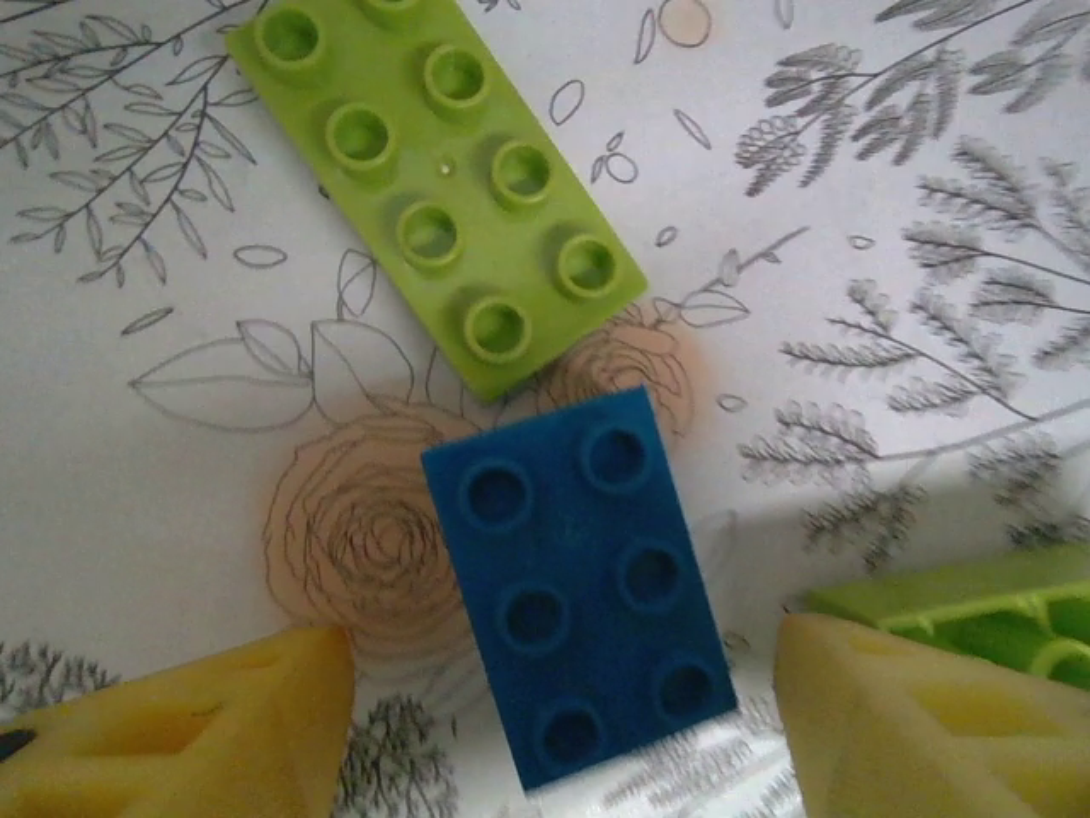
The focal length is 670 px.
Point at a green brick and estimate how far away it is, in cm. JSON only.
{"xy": [440, 179], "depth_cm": 9.5}
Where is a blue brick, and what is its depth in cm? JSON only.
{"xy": [578, 588], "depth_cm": 8.6}
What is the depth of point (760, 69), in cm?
11.5
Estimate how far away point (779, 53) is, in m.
0.115
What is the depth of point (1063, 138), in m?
0.124
